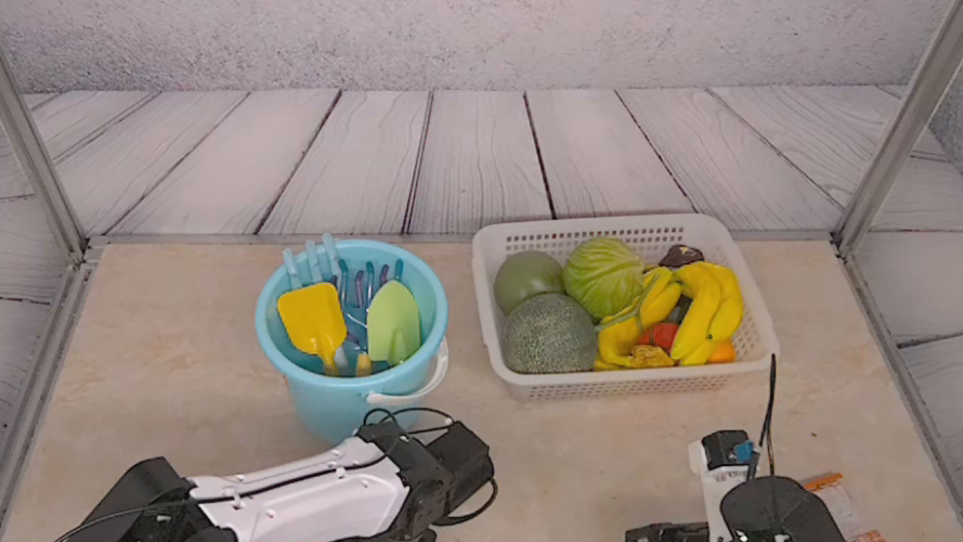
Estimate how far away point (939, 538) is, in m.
0.927
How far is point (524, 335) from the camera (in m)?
0.976
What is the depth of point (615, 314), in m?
1.039
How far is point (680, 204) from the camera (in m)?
1.231
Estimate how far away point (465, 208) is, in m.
1.237
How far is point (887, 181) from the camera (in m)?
1.156
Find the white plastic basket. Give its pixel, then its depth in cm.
(713, 235), 110.4 cm
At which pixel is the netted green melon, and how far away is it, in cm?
(544, 332), 97.3 cm
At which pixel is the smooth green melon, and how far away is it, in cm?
(521, 274), 109.0 cm
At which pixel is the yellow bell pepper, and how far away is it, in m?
(617, 337), 1.044 m
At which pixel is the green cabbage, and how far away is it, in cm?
(603, 276), 100.7 cm
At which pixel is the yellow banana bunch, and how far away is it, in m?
(714, 312), 0.988 m
